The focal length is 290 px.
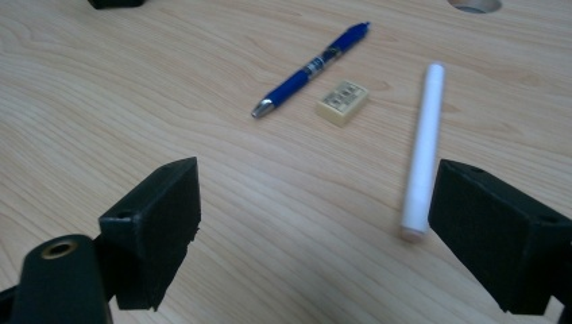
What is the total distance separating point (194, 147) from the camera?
0.196m

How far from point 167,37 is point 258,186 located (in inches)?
7.74

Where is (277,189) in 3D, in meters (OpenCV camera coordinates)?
(-0.005, 0.017, 0.174)

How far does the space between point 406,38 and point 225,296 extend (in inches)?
9.90

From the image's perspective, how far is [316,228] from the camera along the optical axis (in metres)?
0.158

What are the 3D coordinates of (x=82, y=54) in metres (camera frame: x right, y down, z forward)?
(-0.188, -0.099, 0.270)

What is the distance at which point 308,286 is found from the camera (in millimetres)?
141

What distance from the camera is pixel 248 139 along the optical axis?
198 mm

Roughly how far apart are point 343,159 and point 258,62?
12.1 centimetres

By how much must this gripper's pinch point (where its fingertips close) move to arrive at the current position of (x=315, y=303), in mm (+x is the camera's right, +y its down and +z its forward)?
(5, 60, 24)

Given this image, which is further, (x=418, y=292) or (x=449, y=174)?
(x=418, y=292)

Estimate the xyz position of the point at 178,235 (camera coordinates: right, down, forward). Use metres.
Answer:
(-0.029, 0.020, 0.080)

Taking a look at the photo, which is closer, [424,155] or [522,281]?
[522,281]

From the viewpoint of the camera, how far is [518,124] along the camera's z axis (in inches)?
7.64

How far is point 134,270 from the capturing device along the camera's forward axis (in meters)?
0.065

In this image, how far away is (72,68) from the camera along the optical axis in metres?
0.259

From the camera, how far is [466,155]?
182mm

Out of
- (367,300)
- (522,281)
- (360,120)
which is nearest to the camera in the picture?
(522,281)

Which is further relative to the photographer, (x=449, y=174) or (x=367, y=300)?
(x=367, y=300)

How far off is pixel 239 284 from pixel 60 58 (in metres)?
0.272

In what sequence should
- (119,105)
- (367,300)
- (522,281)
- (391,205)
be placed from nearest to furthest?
(522,281) → (367,300) → (391,205) → (119,105)

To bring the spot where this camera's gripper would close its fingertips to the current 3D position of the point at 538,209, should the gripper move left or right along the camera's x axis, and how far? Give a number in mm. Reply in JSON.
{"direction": "right", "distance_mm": 48}

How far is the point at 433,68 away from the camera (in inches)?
8.54

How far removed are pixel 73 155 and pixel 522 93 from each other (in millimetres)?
320

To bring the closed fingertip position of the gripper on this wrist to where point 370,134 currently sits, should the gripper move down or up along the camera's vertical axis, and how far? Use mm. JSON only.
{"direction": "up", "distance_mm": 25}

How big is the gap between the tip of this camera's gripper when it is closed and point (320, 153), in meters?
0.078

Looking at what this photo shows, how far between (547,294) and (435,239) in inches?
3.51
